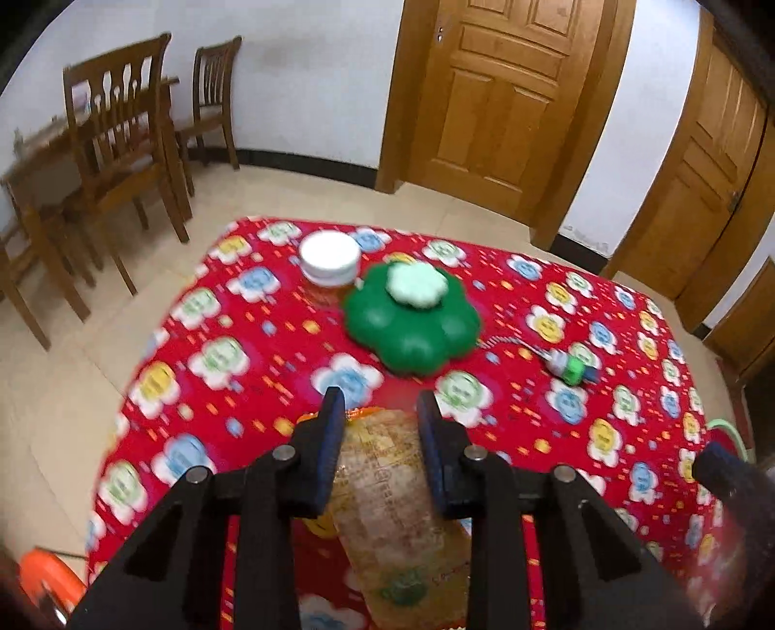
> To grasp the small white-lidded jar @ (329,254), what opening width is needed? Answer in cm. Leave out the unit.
3.9
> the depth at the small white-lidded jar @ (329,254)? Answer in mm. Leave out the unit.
193
